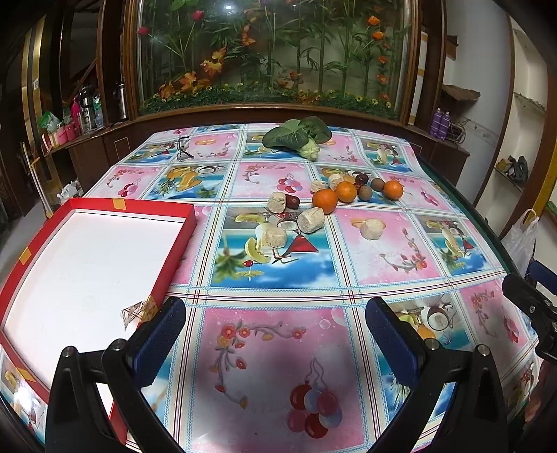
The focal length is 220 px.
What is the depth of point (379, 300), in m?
0.095
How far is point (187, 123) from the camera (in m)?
1.027
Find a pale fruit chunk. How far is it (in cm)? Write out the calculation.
Pixel: (312, 219)
Edge pixels: (298, 225), (324, 215)
Size in pixels = sqrt((324 - 298)**2 + (225 - 215)**2) = 28 px
Physical size ~ 3.1 cm
Depth = focal length * physical size / size in pixels = 220 * 3.1 / 28 = 24.4 cm
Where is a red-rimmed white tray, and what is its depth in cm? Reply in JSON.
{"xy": [101, 255], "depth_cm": 18.6}
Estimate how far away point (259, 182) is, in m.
0.318
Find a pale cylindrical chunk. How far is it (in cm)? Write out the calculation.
Pixel: (275, 236)
Edge pixels: (265, 237), (286, 237)
Size in pixels = 286 - 265 = 21 px
Physical size ~ 2.2 cm
Depth = focal length * physical size / size in pixels = 220 * 2.2 / 21 = 23.0 cm
